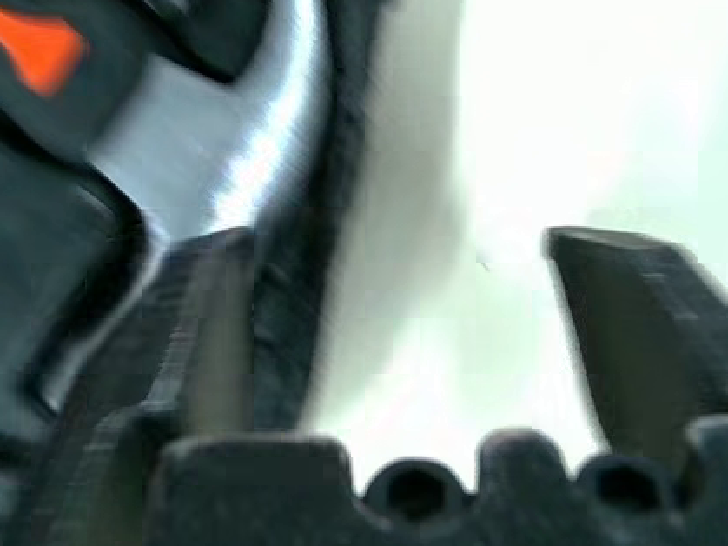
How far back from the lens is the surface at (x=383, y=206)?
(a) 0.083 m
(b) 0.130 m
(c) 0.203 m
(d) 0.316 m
b

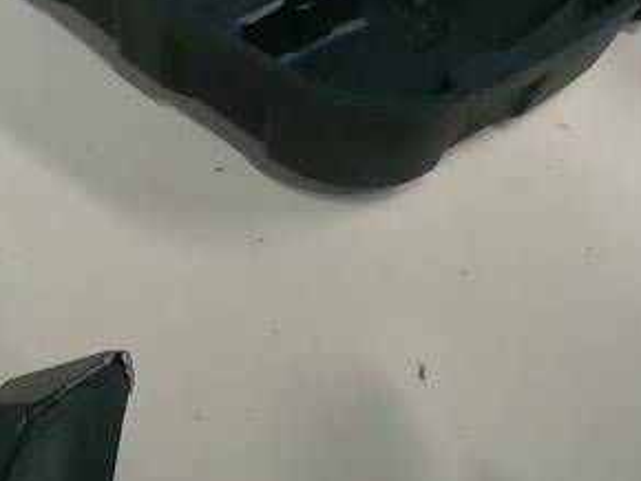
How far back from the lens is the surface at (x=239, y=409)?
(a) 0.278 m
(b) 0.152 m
b

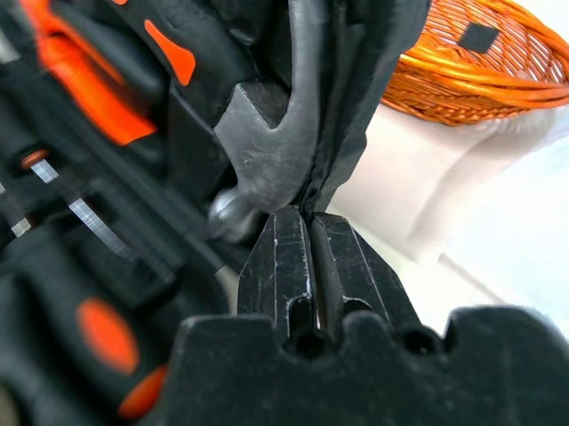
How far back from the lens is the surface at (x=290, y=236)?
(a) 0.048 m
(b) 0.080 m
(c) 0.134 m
b

